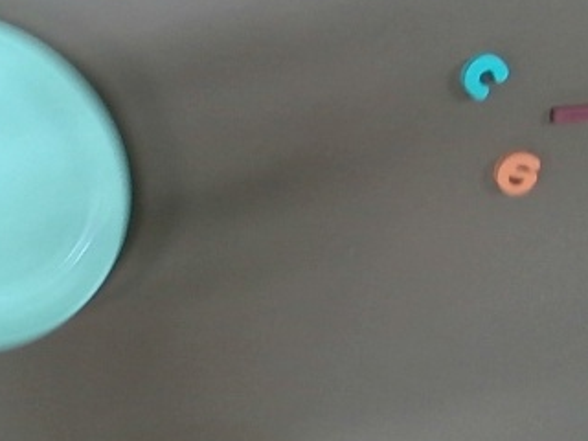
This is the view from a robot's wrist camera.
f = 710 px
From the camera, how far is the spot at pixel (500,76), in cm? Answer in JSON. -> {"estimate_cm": 41.8}
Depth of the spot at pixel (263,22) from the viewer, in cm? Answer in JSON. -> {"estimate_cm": 39.1}
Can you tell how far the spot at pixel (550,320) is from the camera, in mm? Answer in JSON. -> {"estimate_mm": 491}
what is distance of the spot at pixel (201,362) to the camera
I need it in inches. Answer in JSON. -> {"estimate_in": 18.2}
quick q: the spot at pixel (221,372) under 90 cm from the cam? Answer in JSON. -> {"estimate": true}
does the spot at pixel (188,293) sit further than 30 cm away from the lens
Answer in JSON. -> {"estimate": true}
